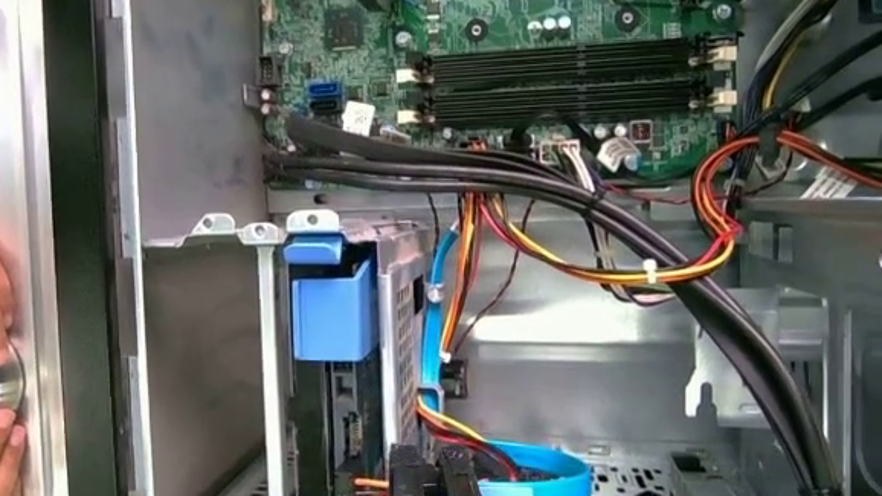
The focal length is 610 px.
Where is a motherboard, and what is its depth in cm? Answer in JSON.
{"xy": [457, 3], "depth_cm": 31.5}
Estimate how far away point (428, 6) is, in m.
0.317
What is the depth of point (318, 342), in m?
0.190
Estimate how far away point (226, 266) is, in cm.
30.5
